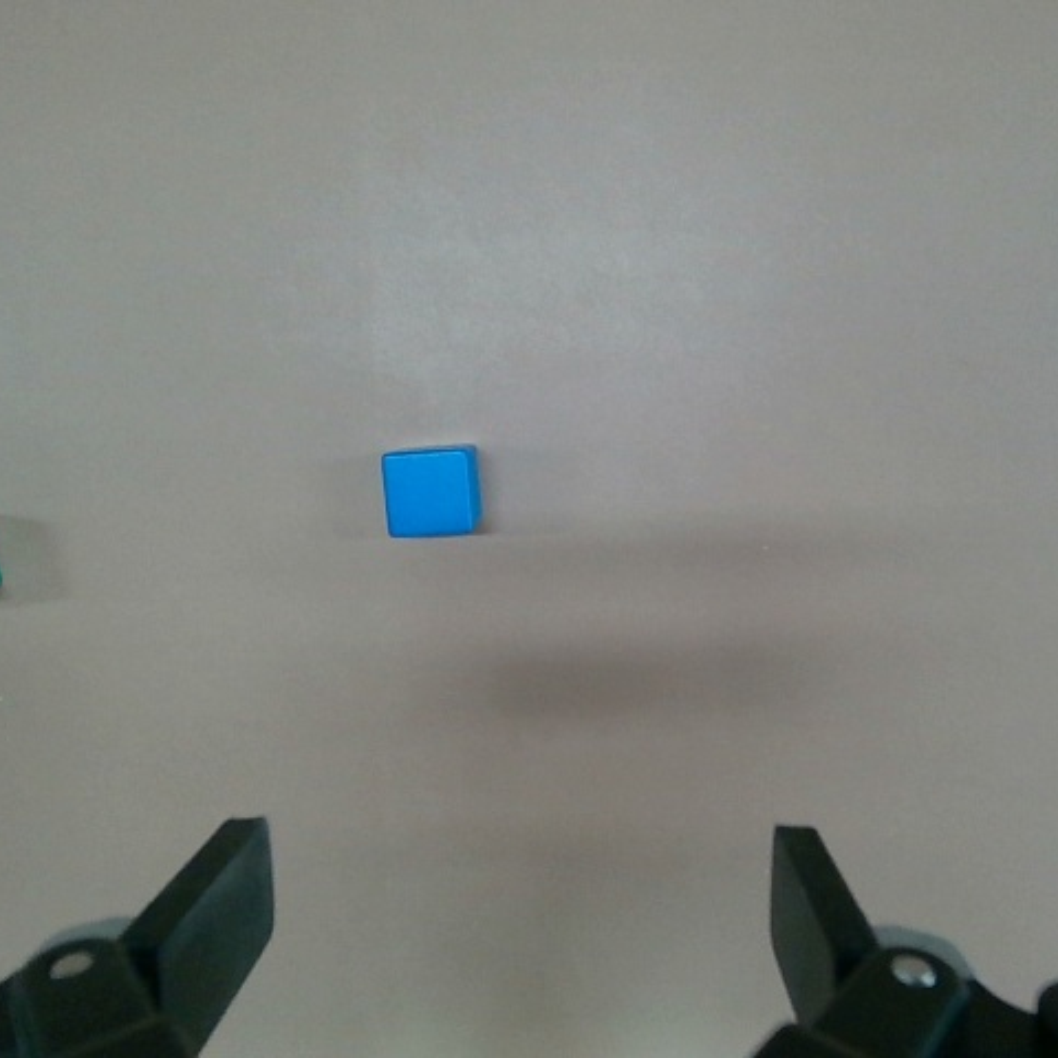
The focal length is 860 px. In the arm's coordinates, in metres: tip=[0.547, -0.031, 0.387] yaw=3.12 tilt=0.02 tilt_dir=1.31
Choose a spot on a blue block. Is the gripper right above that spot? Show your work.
Blue block: pixel (430, 483)
Spot straight below the gripper: (565, 542)
Error right in the picture ~ -0.076 m
Error up in the picture ~ 0.043 m
Picture right, in the arm's axes = (cos(yaw), sin(yaw)) = (cos(3.12), sin(3.12)) = (-1.000, 0.022)
Picture up, in the arm's axes = (-sin(yaw), cos(yaw)) = (-0.022, -1.000)
Move = error right * picture right + error up * picture up = -0.076 * (-1.000, 0.022) + 0.043 * (-0.022, -1.000) = (0.075, -0.045) m
Goal = tip + move = (0.547, -0.031) + (0.075, -0.045) = (0.622, -0.076) m
Distance to move = sqrt(0.075**2 + (-0.045)**2) = 0.087 m
Lined up (within 0.02 m)? 0.087 >= 0.02, so no
